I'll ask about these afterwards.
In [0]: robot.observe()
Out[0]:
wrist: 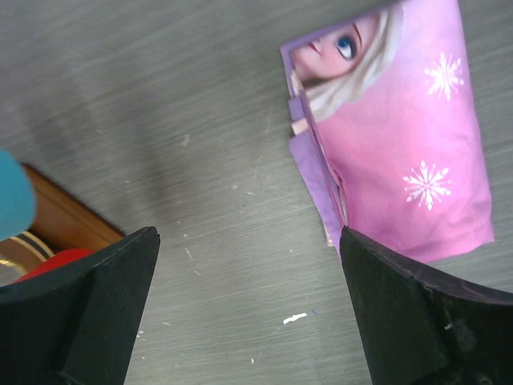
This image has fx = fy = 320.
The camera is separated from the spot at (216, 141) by 33 centimetres.
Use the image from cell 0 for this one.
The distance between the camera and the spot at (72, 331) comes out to 8 centimetres.
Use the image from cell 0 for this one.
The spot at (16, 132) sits 37 centimetres from the camera.
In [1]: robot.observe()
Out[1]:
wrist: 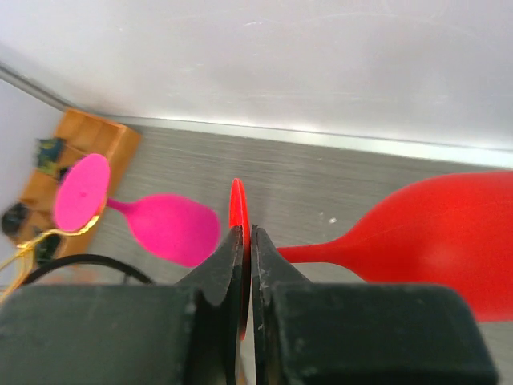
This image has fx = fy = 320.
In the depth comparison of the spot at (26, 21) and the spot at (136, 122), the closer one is the spot at (26, 21).
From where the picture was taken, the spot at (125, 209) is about 33 centimetres away.
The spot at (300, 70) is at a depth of 36 centimetres.
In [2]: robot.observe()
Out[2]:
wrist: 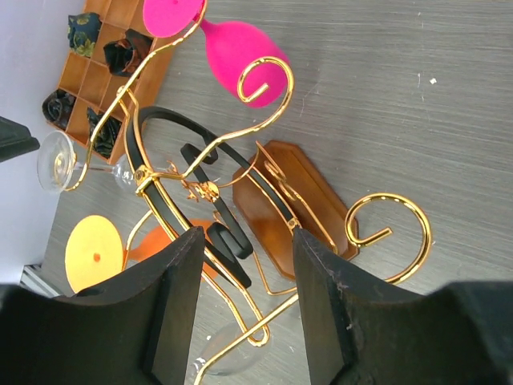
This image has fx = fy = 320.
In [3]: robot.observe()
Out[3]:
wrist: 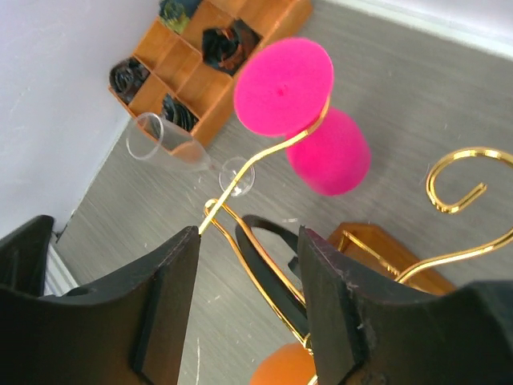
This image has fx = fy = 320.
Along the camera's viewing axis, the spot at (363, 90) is 46 centimetres out.
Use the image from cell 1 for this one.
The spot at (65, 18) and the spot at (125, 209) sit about 29 centimetres from each other.
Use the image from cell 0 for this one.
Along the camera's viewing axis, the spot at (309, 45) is 27 centimetres out.
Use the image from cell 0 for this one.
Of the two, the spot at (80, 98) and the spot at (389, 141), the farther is the spot at (80, 98).
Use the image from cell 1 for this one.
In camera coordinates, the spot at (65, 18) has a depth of 42 centimetres.
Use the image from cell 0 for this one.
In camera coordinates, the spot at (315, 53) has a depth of 27 centimetres.
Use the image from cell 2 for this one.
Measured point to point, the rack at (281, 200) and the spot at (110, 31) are 52 centimetres apart.
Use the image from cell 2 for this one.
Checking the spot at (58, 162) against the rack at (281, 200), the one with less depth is the spot at (58, 162).
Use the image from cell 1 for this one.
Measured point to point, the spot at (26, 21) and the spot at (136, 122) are 28 centimetres apart.
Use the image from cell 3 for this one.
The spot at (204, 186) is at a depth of 56 centimetres.
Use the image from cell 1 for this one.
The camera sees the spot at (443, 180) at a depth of 16 centimetres.
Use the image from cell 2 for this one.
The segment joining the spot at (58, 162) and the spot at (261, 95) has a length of 25 centimetres.
